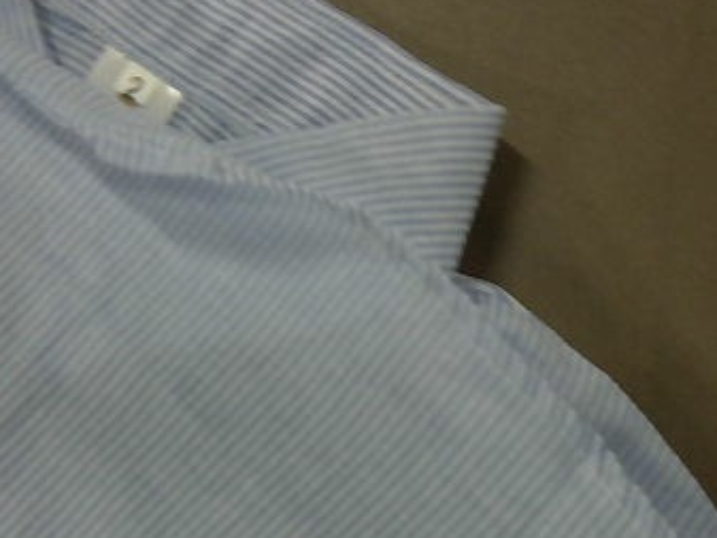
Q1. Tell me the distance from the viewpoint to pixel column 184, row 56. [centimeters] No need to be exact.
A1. 24 centimeters

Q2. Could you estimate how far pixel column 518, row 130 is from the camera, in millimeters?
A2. 221 millimeters

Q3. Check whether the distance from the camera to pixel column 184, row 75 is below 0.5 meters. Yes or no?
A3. yes

